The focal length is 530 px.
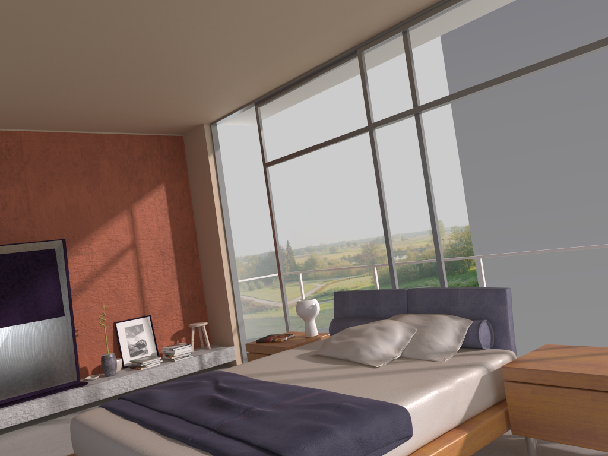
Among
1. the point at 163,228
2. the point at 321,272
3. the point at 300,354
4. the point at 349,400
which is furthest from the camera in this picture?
the point at 321,272

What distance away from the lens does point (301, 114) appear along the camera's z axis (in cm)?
2391

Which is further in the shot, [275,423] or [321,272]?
[321,272]

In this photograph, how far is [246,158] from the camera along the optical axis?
2381 centimetres

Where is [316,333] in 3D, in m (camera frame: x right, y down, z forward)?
(0.12, 0.98, 4.87)

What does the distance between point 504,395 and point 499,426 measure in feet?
0.79

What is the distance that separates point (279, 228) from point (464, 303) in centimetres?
2013

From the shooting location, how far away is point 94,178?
640cm

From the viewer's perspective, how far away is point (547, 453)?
3086 mm

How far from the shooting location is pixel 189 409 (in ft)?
9.55

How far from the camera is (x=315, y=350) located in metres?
4.22

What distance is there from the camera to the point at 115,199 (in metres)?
6.54

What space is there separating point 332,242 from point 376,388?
68.3 ft

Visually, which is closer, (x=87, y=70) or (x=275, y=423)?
(x=275, y=423)

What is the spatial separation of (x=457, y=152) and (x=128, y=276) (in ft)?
65.8

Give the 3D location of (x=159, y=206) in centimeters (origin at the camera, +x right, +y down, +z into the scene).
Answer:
(-190, -28, 690)

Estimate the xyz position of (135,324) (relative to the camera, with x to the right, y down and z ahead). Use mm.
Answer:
(-2079, 1188, 6482)

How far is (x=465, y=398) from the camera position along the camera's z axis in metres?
2.91

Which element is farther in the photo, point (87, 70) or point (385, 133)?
point (385, 133)

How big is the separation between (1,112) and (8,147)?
0.67 m

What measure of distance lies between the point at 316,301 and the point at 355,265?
18960 mm

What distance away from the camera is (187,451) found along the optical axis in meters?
2.36

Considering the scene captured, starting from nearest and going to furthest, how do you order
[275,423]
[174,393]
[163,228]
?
[275,423] → [174,393] → [163,228]
